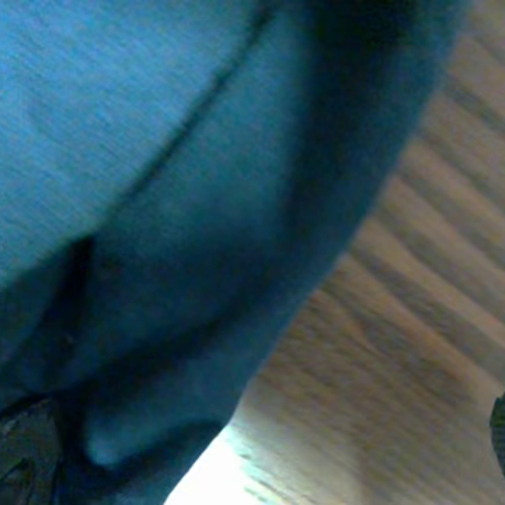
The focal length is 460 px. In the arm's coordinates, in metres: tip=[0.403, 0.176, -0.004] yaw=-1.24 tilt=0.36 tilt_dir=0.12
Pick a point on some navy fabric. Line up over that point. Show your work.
Navy fabric: pixel (112, 160)
Where the gripper would land: (272, 395)
Error right in the image: about -0.034 m
Error up in the image: about 0.053 m
Image right, in the arm's axes = (cos(yaw), sin(yaw)) = (cos(-1.24), sin(-1.24)) = (0.325, -0.946)
Image up, in the arm's axes = (-sin(yaw), cos(yaw)) = (0.946, 0.325)
Move = error right * image right + error up * image up = -0.034 * (0.325, -0.946) + 0.053 * (0.946, 0.325) = (0.039, 0.049) m
New position = tip + move = (0.403, 0.176) + (0.039, 0.049) = (0.442, 0.225) m
Length of the move = sqrt(0.039^2 + 0.049^2) = 0.063 m
Lined up to begin with (within 0.02 m)? 0.063 >= 0.02, so no
